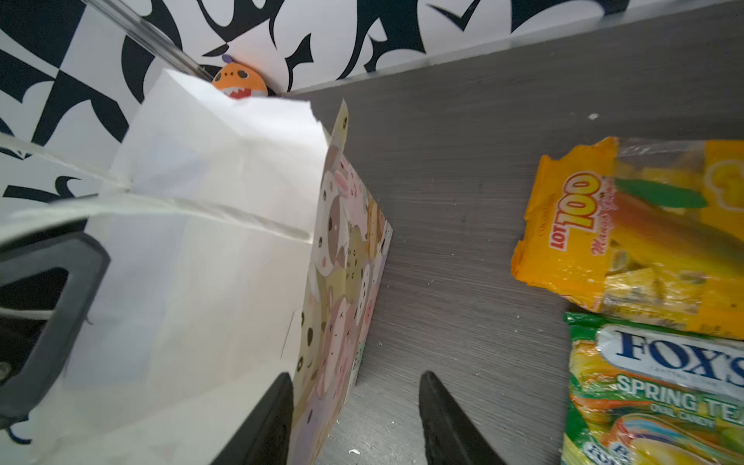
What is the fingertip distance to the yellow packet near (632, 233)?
That's about 25.1 centimetres.
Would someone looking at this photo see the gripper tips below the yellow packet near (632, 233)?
Yes.
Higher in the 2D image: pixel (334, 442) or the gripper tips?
In the 2D image, the gripper tips appear higher than pixel (334, 442).
